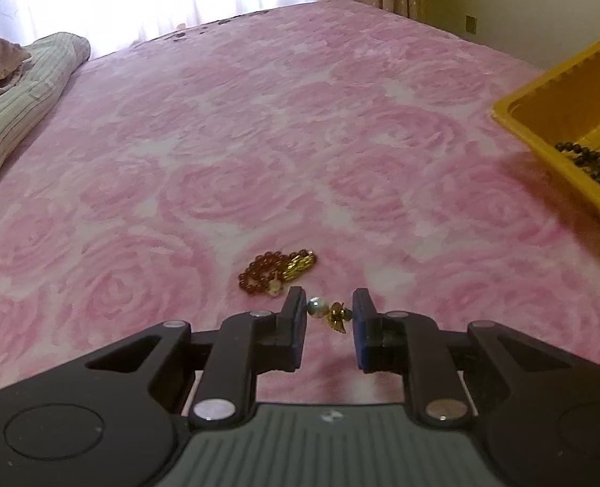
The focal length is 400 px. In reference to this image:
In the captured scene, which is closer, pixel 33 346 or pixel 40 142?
pixel 33 346

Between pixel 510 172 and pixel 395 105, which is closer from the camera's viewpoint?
pixel 510 172

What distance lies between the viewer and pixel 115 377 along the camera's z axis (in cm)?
6.9

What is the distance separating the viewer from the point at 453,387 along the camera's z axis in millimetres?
67

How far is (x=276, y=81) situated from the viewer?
55.5 cm

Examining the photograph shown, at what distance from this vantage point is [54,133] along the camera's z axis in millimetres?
554

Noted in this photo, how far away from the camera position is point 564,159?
0.670 ft

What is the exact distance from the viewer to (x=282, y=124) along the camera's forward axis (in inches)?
16.77

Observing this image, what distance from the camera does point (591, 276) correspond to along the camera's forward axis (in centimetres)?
19.0

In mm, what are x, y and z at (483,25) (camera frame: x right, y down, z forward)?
(866, -1018, 1518)

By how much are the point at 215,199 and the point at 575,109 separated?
31.5 centimetres

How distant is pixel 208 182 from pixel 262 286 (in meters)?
0.148

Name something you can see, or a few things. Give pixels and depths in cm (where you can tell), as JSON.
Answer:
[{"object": "small pearl-and-gold earring", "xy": [326, 313]}, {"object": "pink rose bedspread", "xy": [289, 130], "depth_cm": 40.9}, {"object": "yellow tray", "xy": [570, 63], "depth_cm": 24.7}]

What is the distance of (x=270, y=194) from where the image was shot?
31.1 cm

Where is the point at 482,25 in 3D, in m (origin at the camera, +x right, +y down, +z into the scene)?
(0.865, -1.023, 1.526)

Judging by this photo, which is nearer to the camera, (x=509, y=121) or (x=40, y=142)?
(x=509, y=121)

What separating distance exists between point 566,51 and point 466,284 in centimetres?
148.4

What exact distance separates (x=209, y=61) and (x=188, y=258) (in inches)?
24.09
